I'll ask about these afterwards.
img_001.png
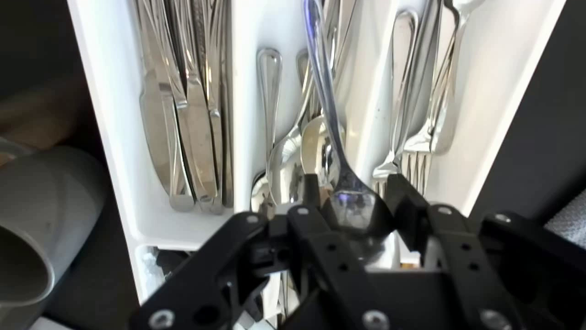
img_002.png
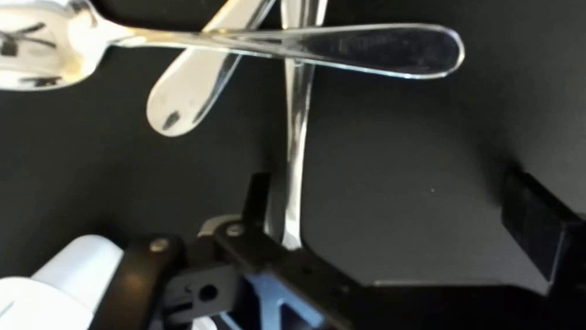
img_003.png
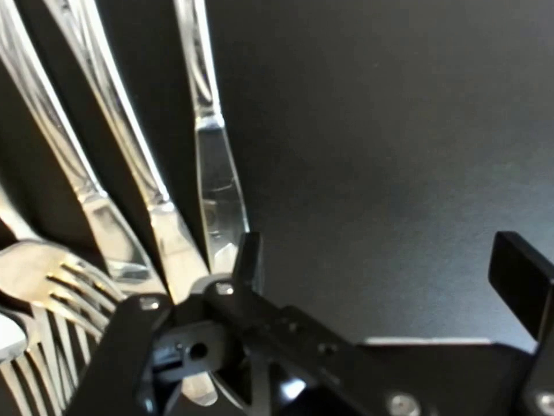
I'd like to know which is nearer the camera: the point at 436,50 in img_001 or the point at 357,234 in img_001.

The point at 357,234 in img_001 is closest.

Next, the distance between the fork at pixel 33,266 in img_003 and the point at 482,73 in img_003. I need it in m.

Roughly 0.205 metres in a straight line.

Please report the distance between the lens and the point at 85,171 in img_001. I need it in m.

Looks like 0.282 metres.

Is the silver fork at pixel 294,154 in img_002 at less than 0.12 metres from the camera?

Nope

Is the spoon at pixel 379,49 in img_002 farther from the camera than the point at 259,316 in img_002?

Yep

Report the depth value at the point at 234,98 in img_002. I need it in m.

Looks like 0.152 metres.

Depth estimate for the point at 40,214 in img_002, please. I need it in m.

Maybe 0.189 metres.

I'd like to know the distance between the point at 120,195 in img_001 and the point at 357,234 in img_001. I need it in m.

Looks like 0.201 metres.

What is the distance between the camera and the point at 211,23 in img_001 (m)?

Its depth is about 0.228 metres.

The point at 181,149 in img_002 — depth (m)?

0.165 metres.

